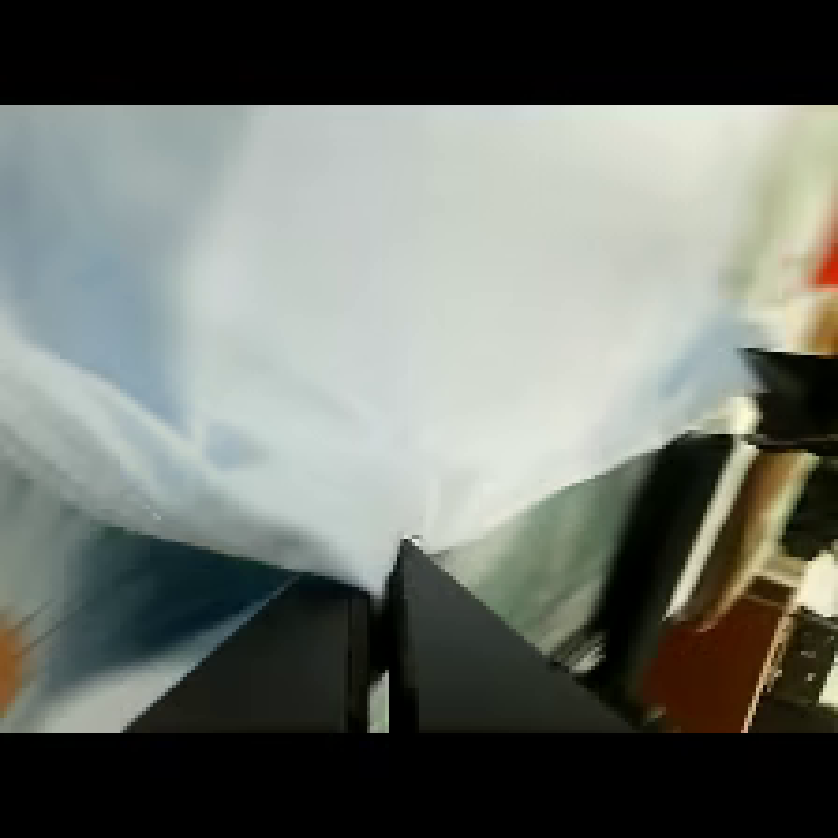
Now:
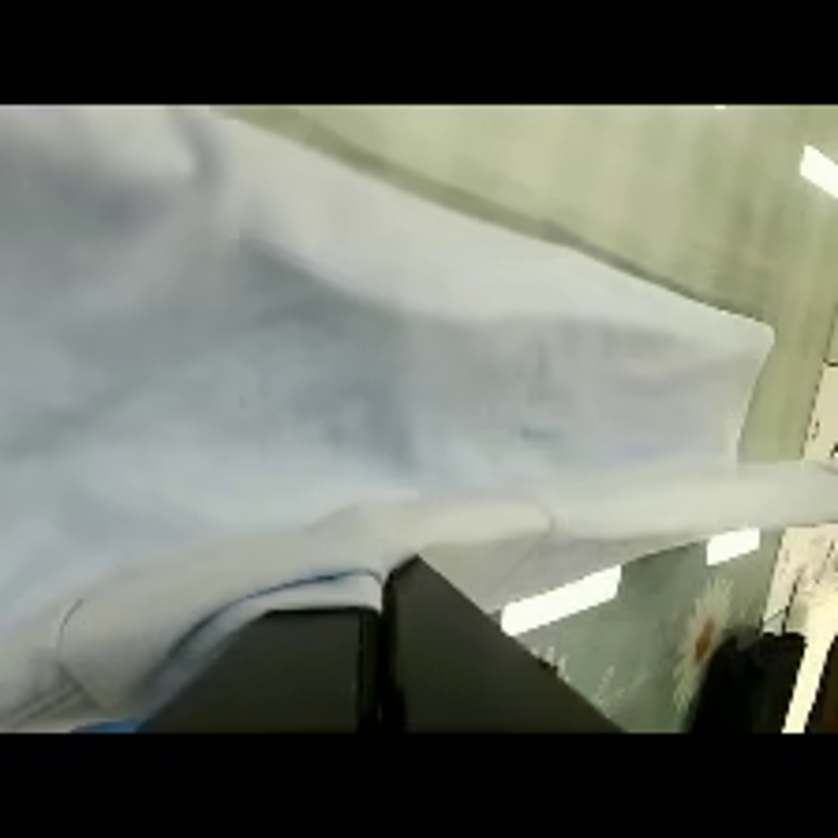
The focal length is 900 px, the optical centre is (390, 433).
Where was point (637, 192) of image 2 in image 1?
out of view
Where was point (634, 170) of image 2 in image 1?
out of view
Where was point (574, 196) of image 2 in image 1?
out of view
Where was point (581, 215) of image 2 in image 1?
out of view
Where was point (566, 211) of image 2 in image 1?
out of view
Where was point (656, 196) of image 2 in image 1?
out of view
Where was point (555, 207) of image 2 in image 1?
out of view
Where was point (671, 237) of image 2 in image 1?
out of view
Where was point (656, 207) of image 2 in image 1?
out of view
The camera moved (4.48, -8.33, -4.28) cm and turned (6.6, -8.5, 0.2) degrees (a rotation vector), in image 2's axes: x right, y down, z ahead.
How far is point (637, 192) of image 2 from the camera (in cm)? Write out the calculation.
Same point in image 1: out of view, so can't triangulate
Depth by eye ≈ 46.5 cm
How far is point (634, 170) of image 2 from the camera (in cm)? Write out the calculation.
Same point in image 1: out of view, so can't triangulate
Depth by eye ≈ 45.8 cm
